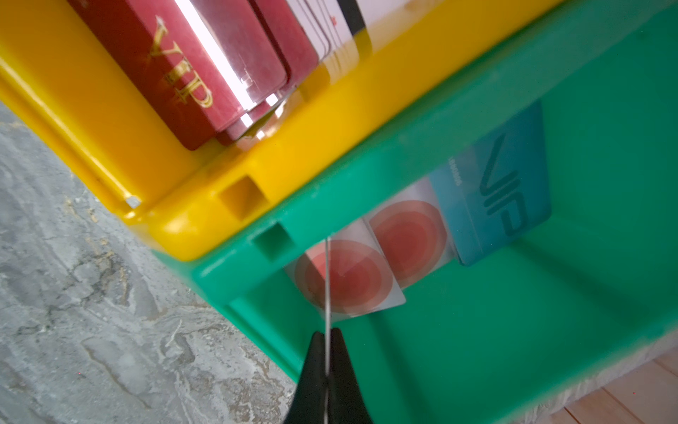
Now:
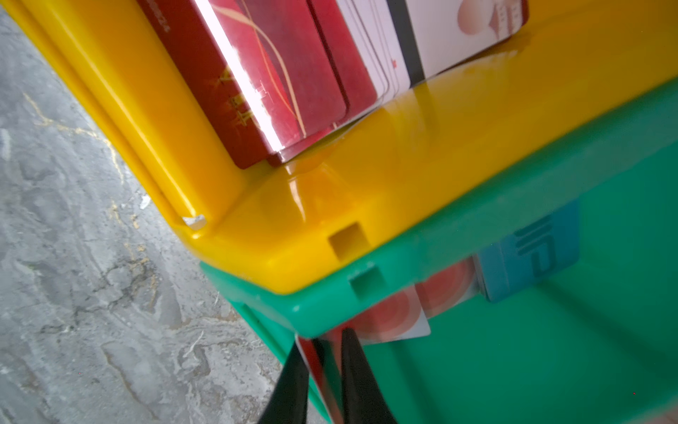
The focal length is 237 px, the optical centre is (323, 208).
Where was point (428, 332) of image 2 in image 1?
[403, 301]
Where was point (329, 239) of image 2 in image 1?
[220, 197]
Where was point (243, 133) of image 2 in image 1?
[185, 111]
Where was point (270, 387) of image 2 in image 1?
[258, 368]
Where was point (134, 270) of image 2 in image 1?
[100, 264]
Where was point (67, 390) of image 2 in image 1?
[55, 387]
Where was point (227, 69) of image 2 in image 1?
[155, 42]
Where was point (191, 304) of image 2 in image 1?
[165, 293]
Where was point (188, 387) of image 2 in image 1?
[176, 374]
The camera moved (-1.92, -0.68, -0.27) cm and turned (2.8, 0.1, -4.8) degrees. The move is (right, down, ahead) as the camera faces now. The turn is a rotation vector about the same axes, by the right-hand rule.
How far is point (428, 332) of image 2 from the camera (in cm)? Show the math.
Match in image 1: (403, 301)
Lens distortion: small, but non-square pixels can throw off triangulation
Estimated depth ≈ 13.6 cm
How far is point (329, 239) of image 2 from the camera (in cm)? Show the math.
Match in image 1: (220, 197)
Lens distortion: small
With the camera's turn undone = (220, 197) rotated by (-2.8, -0.1, 4.8) degrees = (221, 200)
Disparity in x = 221 − 329 = -108 px
Pixels from centre = 221 − 323 = -102 px
Depth = (focal length × move right − pixels from centre × move ahead) ÷ disparity = (237 × (-1.92) − (-102) × (-0.27)) ÷ (-108) = (-455.04 − 27.54) ÷ (-108) = -482.58 ÷ (-108) = 4.5 cm
